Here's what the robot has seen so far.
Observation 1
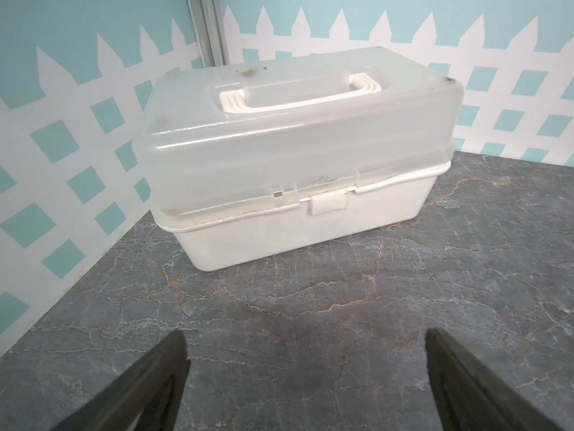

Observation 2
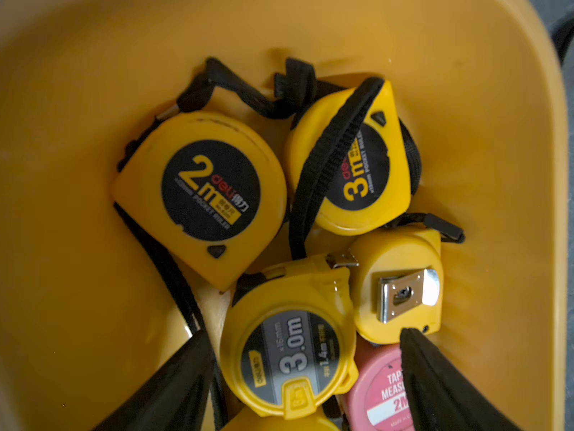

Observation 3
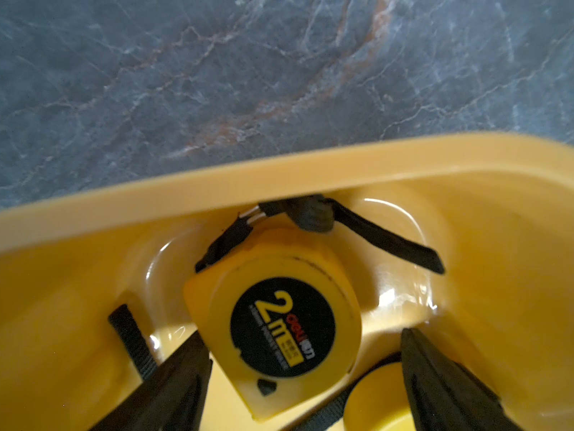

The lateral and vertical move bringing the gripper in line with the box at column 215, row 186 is 0.013 m to the left and 0.075 m up.
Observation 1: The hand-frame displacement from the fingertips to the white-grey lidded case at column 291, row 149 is 0.008 m to the left, 0.046 m up and 0.107 m forward.
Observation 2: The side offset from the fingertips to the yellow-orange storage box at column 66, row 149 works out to 0.067 m to the left.
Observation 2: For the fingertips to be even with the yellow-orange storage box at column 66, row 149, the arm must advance 0.006 m.
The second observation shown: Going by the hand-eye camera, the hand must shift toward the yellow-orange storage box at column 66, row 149 up.
